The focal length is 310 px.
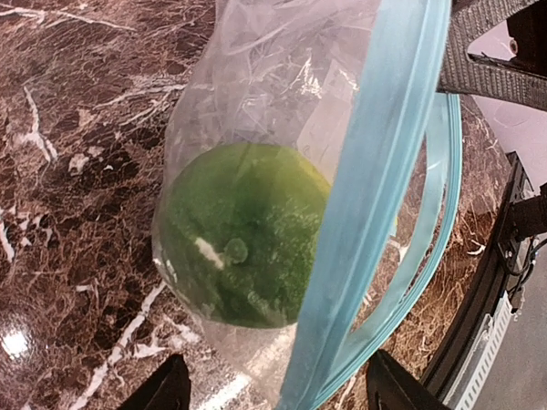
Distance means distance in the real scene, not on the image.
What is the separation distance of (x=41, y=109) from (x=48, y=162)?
44mm

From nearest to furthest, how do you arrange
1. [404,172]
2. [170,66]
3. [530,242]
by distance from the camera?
[404,172] → [170,66] → [530,242]

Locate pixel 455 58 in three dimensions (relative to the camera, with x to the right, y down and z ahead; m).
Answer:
(0.049, -0.039, 0.068)

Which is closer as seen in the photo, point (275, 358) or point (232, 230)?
point (232, 230)

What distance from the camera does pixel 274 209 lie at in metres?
0.107

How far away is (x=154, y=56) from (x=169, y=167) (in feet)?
0.336

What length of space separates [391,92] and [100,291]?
0.620 feet

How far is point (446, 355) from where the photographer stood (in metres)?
0.281

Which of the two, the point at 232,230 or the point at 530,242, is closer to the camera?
the point at 232,230

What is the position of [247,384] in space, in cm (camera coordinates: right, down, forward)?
(-1.8, 12.4, 19.1)

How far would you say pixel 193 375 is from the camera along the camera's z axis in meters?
0.178

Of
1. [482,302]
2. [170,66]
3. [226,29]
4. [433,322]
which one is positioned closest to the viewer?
[170,66]

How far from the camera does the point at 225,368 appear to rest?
188mm

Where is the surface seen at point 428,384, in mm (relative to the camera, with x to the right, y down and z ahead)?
(159, 185, 259)

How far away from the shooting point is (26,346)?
13.6cm

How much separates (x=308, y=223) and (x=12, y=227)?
0.603 ft

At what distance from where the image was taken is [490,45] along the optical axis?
0.455 metres

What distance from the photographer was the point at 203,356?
0.185 metres

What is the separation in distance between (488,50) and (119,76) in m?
0.632

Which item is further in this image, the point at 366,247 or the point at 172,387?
the point at 172,387

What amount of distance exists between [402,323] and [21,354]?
0.305 m

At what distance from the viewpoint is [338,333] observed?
0.066m

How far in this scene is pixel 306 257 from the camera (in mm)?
104
